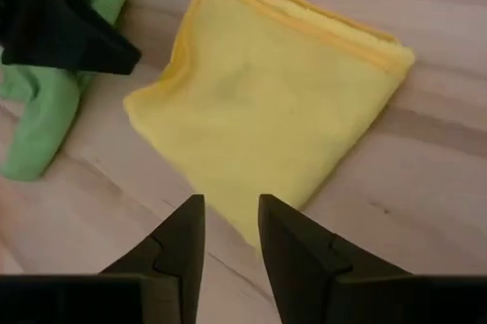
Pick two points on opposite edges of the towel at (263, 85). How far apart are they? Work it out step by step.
True size ≈ 15.5 cm
Endpoints: (193, 186), (319, 8)
Size in pixels = √((319 - 193)² + (186 - 8)²) = 218 px
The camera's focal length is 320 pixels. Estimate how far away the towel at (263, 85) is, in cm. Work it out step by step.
Depth = focal length · true size / size in pixels = 320 · 15.5 / 218 = 22.8 cm
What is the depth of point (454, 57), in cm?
17.7
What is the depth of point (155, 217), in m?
0.27
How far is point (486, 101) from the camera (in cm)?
16.7
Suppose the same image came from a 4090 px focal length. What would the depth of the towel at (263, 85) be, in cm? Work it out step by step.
Depth = focal length · true size / size in pixels = 4090 · 15.5 / 218 = 290.8 cm
